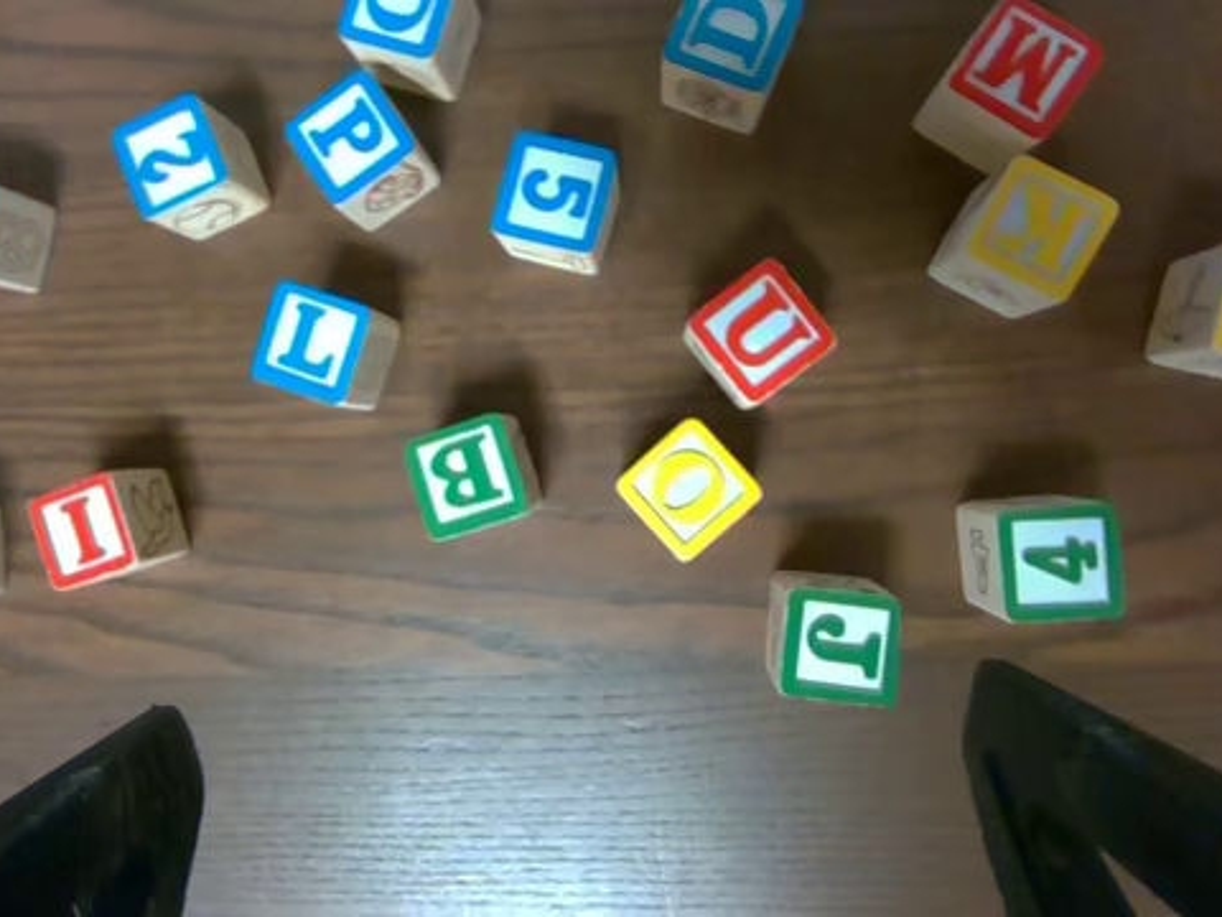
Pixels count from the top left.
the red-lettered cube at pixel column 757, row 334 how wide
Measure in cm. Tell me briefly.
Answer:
3 centimeters or so.
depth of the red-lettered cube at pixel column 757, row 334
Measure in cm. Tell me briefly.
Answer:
23 centimeters.
